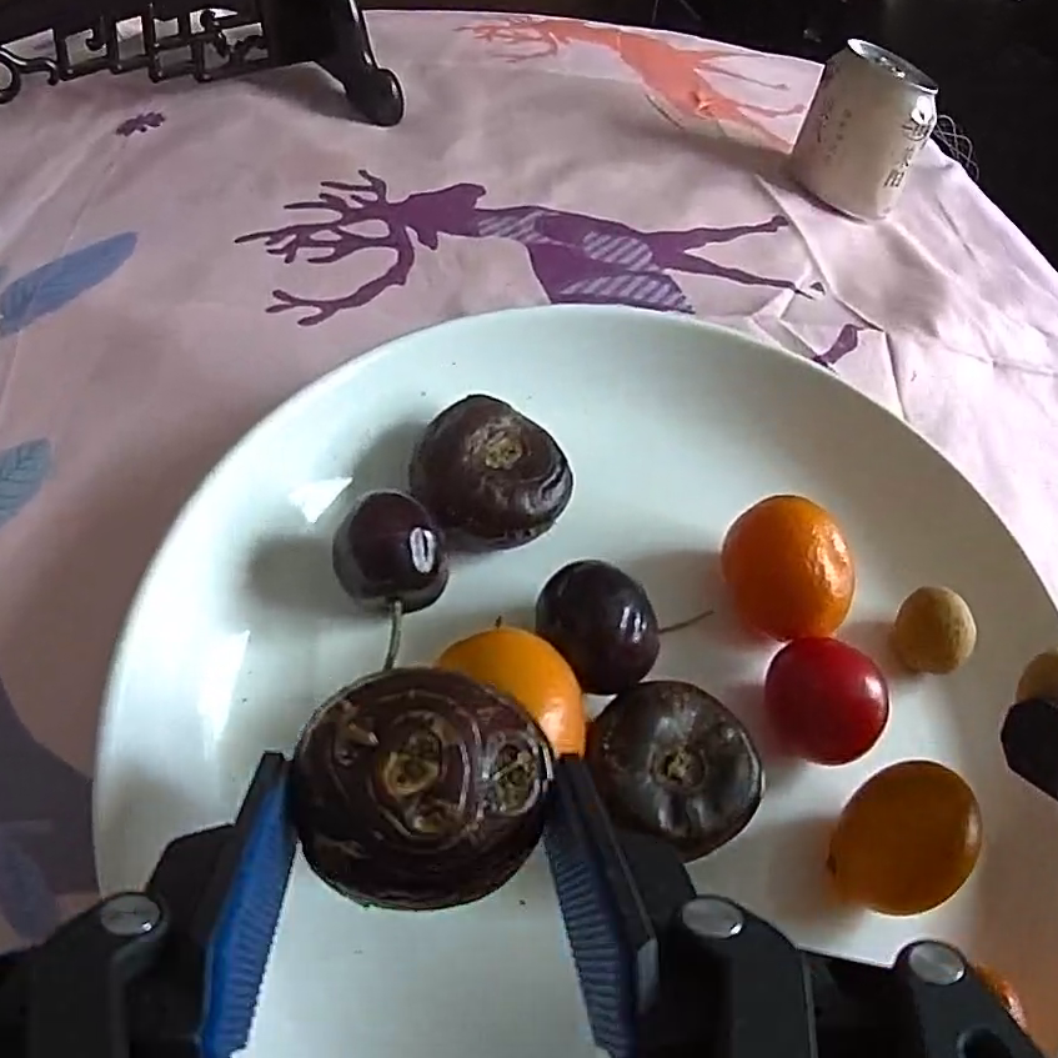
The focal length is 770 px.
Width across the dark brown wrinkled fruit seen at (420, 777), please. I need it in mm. About 38 mm, judging by the image.
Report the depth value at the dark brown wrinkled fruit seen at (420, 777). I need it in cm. That's 10.8 cm.
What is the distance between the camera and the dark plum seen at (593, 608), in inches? 6.4 in from the camera.
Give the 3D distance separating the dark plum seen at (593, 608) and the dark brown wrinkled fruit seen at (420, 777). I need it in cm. I get 7.0 cm.
